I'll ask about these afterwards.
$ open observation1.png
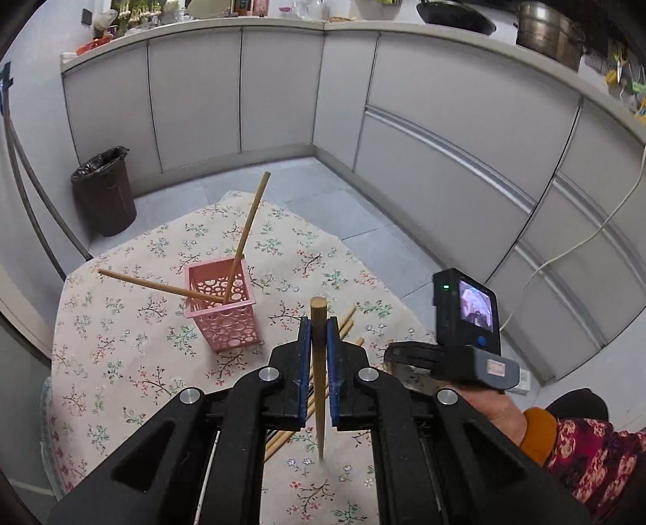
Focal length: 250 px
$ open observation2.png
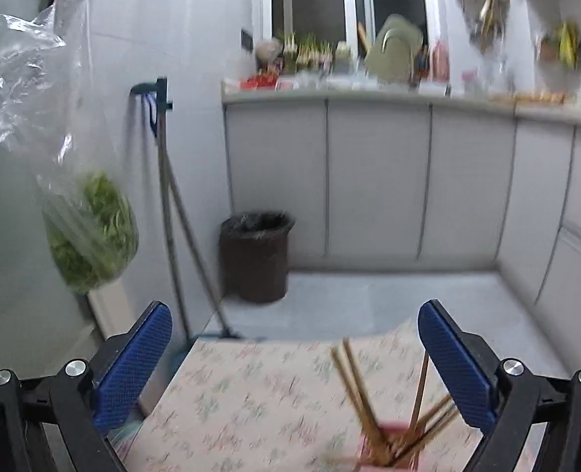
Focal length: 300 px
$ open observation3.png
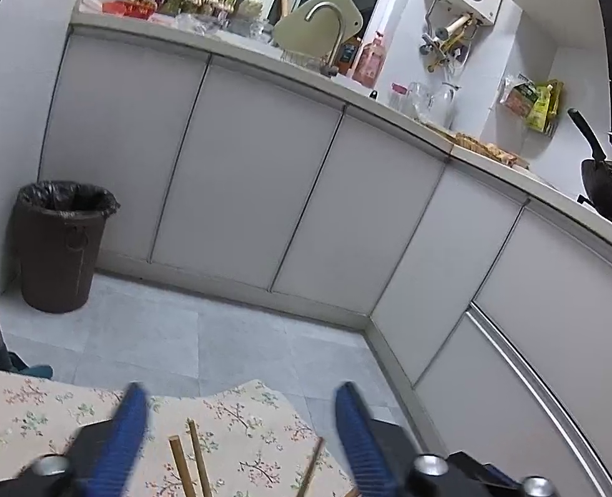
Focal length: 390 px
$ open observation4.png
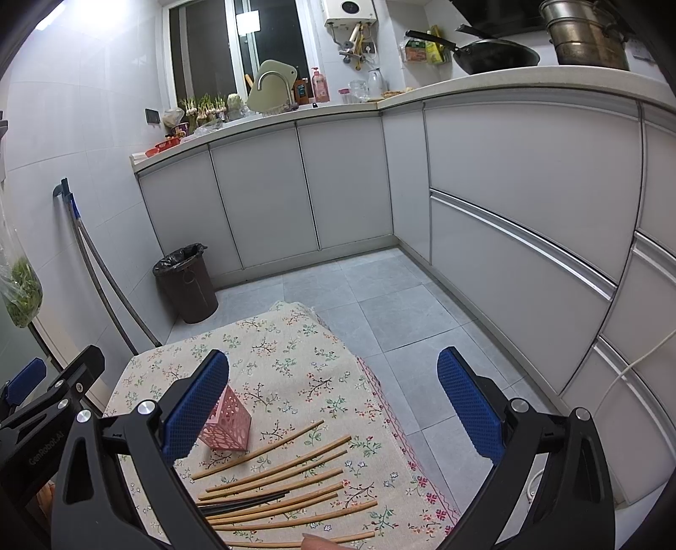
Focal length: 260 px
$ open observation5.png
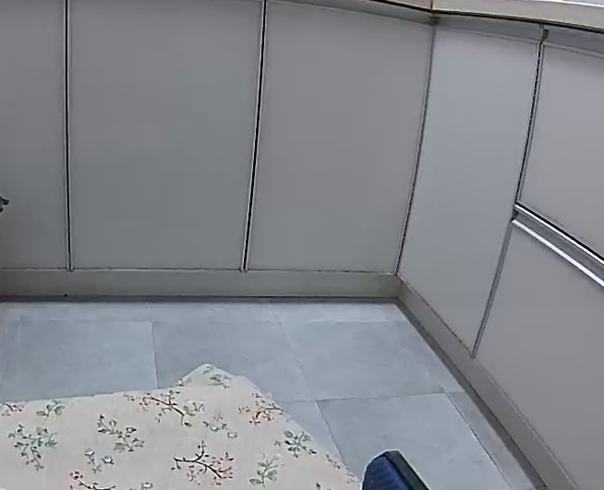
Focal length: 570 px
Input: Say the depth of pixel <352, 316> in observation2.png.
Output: It's 106.0 centimeters away.
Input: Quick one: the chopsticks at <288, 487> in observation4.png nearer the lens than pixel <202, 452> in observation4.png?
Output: yes
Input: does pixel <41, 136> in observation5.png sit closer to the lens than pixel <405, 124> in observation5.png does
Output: yes
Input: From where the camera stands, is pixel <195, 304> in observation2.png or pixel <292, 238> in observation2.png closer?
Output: The nearer one is pixel <195, 304> in observation2.png.
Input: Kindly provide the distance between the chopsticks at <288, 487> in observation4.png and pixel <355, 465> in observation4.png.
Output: Roughly 9.8 centimeters in a straight line.
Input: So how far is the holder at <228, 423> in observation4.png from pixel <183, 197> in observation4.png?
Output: The distance is about 110.0 centimeters.
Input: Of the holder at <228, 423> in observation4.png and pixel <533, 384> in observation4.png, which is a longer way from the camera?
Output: Pixel <533, 384> in observation4.png is further.
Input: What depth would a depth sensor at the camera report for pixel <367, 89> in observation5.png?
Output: Approximately 126.3 centimeters.
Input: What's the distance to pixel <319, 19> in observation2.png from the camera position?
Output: Somewhere near 147.7 centimeters.
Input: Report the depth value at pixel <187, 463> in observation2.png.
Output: Roughly 32.6 centimeters.
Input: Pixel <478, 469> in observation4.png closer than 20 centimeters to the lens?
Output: no
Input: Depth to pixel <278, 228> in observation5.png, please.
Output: 133.1 centimeters from the camera.
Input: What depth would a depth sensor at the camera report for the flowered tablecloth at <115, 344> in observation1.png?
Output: Somewhere near 27.3 centimeters.
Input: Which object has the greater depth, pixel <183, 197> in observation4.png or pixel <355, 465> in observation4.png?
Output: Looks like pixel <183, 197> in observation4.png.
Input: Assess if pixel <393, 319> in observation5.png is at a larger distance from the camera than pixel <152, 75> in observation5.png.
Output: yes
